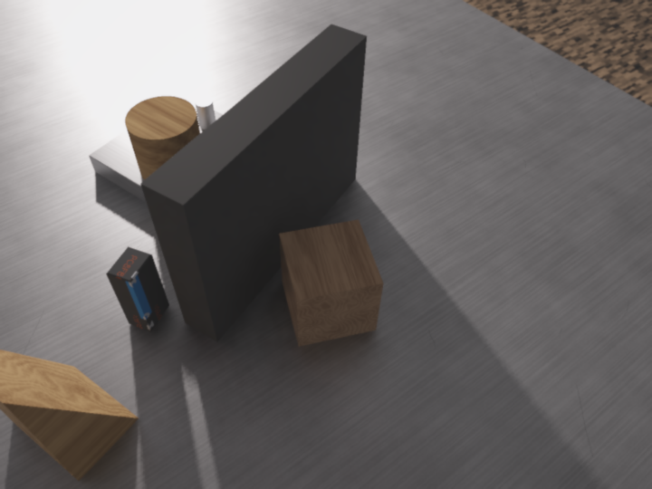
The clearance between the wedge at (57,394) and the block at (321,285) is 100 millimeters.
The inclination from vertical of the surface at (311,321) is 0 deg.
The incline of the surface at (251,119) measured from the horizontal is 0 deg.
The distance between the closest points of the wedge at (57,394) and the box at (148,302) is 40 millimeters.
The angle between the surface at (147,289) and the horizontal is 90 deg.
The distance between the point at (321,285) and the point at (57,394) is 144 millimeters.
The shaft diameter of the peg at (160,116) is 49 millimeters.
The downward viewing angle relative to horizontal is 50 deg.
